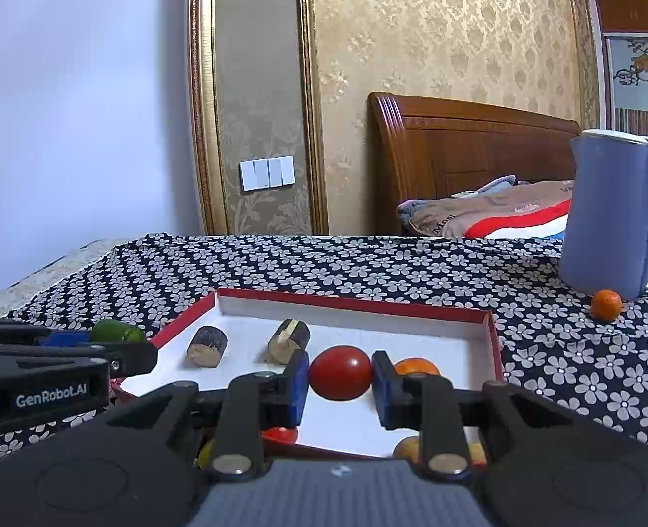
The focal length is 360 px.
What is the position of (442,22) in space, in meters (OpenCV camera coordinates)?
(0.521, -1.092, 1.344)

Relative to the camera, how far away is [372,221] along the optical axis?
1.418 metres

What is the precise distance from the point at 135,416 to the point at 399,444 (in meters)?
0.196

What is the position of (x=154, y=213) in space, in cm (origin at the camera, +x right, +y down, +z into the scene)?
(-54.1, -15.9, 108.0)

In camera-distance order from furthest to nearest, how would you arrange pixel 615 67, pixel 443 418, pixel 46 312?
pixel 615 67
pixel 46 312
pixel 443 418

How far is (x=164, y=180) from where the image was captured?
106.8cm

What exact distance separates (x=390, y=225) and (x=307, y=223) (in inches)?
12.12

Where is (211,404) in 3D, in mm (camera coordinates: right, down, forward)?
(-29, 36, 86)

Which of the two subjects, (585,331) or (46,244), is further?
(46,244)

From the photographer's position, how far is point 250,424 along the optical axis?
0.234 ft

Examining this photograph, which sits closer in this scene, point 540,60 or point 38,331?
point 38,331

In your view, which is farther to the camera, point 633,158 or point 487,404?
point 633,158

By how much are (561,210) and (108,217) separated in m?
1.678

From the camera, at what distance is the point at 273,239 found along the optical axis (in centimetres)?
75.1

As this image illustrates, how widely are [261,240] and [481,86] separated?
1.457m

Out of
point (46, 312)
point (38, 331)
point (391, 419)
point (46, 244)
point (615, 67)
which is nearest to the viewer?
point (391, 419)

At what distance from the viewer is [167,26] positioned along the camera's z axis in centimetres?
91.4

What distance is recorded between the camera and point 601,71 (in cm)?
218.8

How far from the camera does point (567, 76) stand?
1.922 metres

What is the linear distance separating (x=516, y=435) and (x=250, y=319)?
1.299 ft

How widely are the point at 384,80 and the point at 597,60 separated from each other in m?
2.393

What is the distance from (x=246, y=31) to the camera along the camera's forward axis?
97.1 cm

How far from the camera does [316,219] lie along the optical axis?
125.9 cm
